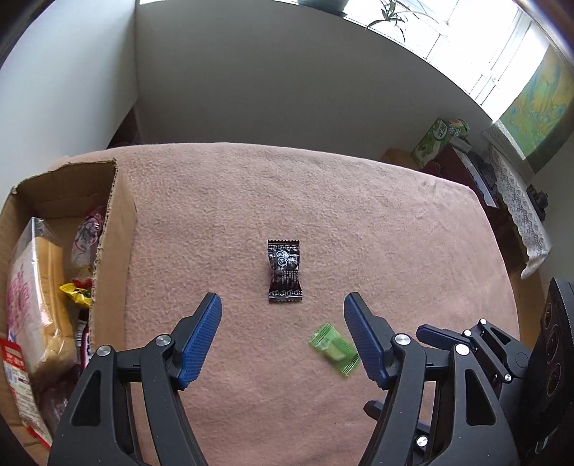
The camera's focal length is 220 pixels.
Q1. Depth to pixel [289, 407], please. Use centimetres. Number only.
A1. 13.2

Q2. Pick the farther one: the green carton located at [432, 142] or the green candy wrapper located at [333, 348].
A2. green carton

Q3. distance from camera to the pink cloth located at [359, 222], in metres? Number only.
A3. 0.235

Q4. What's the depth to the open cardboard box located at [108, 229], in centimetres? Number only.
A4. 10.7

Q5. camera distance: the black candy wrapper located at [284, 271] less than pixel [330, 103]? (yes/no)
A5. Yes.

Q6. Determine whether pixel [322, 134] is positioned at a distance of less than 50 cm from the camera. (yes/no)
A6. No.

